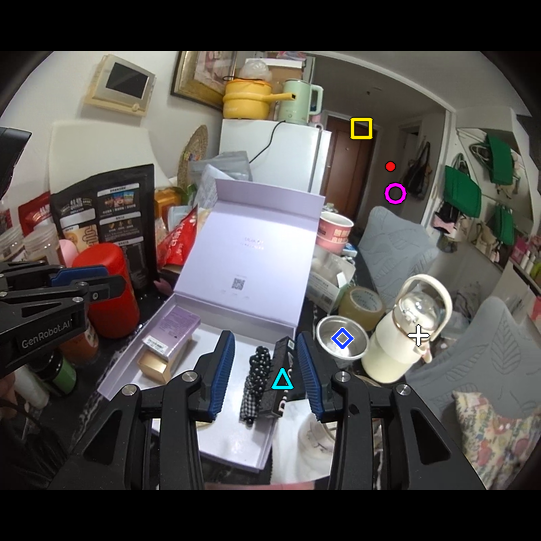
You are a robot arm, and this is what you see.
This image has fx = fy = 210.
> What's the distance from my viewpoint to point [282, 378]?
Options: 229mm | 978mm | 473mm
229mm
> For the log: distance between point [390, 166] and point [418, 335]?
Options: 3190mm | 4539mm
3190mm
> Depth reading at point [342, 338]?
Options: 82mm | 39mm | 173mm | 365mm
365mm
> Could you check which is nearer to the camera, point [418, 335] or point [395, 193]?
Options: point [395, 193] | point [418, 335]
point [418, 335]
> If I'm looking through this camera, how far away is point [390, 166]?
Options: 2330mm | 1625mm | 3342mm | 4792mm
2330mm
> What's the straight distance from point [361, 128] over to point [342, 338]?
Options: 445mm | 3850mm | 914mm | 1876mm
3850mm
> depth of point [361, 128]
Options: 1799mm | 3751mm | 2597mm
2597mm
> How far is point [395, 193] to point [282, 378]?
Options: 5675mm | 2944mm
2944mm
